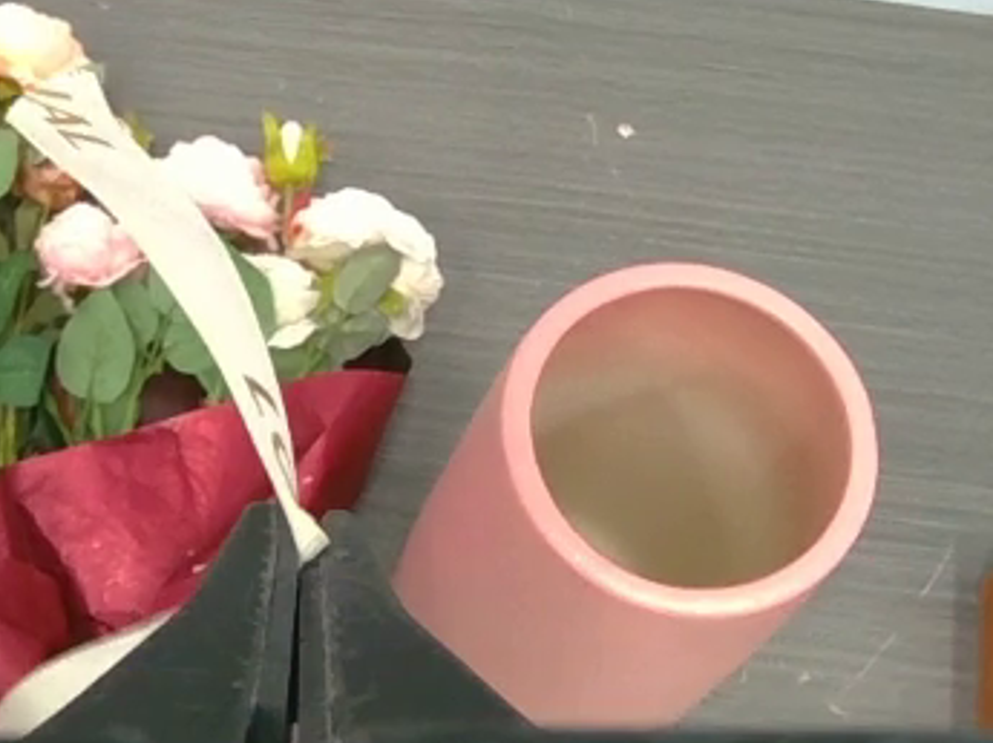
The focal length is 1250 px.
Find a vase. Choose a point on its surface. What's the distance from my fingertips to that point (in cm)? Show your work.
Where the fingertips would meet: at (293, 538), depth ≈ 14.9 cm
Vase: at (651, 499), depth ≈ 39.8 cm
Forward = object depth - fingertip depth = 39.8 - 14.9 = 24.9 cm
Right of the fingertips ≈ 10.9 cm
Down from the fingertips ≈ 1.8 cm
Total distance = √(forward² + right² + down²) = √(24.9² + 10.9² + 1.8²) = 27.2 cm
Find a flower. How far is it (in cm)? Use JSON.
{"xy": [84, 243], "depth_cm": 55.5}
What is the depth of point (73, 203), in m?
0.579
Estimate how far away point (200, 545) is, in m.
0.508
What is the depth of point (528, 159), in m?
0.634
